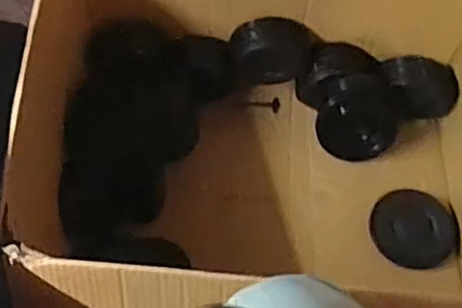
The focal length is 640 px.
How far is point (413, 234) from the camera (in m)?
0.963
